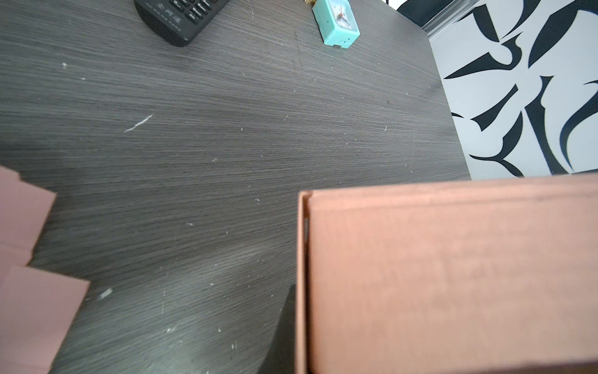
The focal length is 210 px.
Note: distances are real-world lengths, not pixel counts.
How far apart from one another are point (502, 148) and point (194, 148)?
70.3 centimetres

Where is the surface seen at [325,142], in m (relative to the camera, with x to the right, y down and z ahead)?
(0.026, -0.045, 0.281)

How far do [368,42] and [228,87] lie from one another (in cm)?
31.5

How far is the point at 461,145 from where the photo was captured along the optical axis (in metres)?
0.553

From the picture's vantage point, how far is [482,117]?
571 millimetres

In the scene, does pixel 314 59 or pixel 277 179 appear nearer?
pixel 277 179

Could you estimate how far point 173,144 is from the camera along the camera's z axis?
0.587ft

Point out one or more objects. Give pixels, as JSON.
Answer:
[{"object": "box wall", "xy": [452, 275]}]

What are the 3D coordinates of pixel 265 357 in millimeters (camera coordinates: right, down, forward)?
(-36, 146, 181)

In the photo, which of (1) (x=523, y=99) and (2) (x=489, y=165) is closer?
(1) (x=523, y=99)

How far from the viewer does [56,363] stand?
121mm

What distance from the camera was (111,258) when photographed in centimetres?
14.3

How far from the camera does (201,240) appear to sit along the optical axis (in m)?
0.175

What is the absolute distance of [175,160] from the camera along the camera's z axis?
177 mm

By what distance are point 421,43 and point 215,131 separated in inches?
24.33

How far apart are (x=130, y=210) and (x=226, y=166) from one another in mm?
78

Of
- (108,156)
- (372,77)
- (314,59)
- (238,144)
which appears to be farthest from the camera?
(372,77)

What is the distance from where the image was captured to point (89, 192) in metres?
0.144
